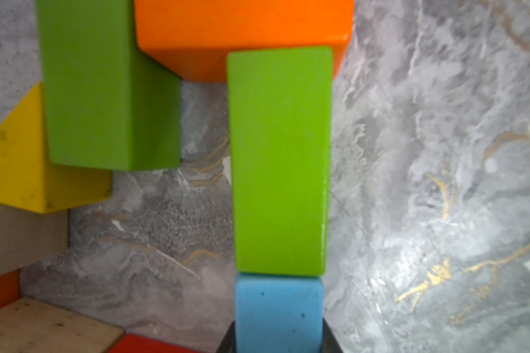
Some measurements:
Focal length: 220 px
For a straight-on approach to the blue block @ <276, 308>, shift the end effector 0.0 cm left and 2.8 cm up.
